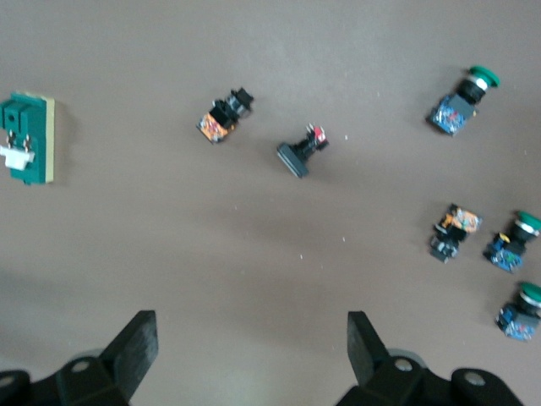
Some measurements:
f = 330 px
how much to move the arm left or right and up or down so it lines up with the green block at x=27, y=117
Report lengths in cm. 30.2 cm left and 14.0 cm up
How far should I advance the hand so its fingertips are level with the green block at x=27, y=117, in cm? 27.4 cm
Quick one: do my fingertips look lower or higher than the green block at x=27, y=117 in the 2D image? lower
